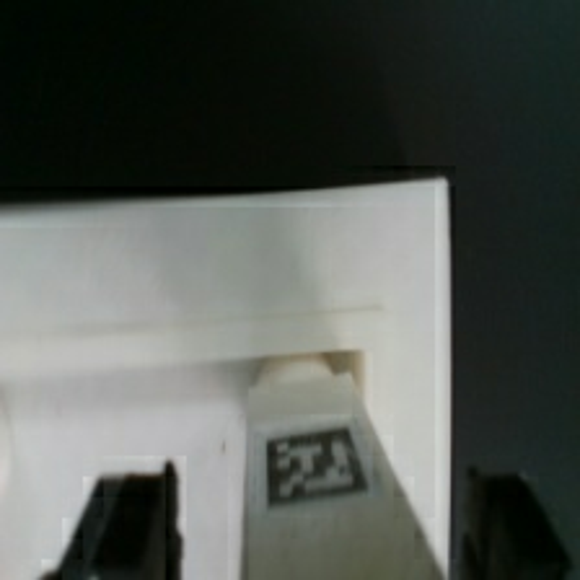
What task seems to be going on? Possibly picking up or placing the marked object
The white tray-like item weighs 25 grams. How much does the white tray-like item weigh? 25 grams
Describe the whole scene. A white, tray-like item with a raised rim lies against a very dark background. A pale object bearing a square black-and-white marker reaches over its corner area, and blurry dark shapes that look like gripper fingers show at the bottom left and bottom right.
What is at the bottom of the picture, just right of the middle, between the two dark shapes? It is a pale grey or white object with a square black-and-white coded marker on it.
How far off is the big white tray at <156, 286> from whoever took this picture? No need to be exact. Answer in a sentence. The big white tray at <156, 286> appears at a camera distance of 0.11 m.
